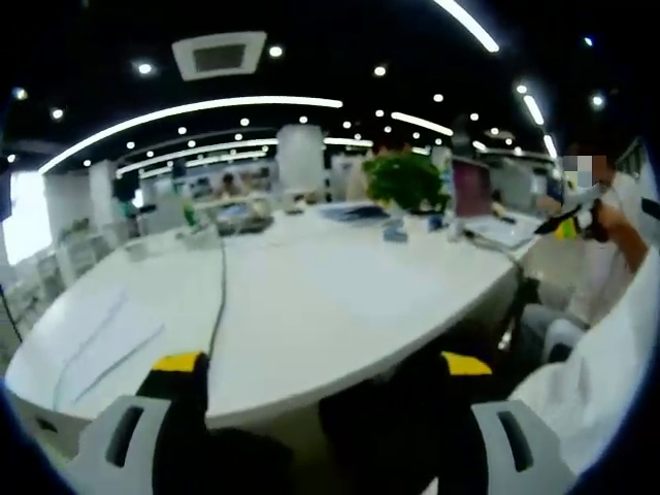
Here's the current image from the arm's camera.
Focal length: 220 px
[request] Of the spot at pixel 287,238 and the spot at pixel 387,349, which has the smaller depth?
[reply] The spot at pixel 387,349.
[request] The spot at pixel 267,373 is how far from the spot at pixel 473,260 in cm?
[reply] 48.6cm.
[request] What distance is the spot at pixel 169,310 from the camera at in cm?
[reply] 29.6cm.
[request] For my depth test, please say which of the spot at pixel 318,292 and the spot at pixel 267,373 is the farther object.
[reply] The spot at pixel 318,292.
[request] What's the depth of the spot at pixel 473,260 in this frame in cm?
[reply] 44.3cm.
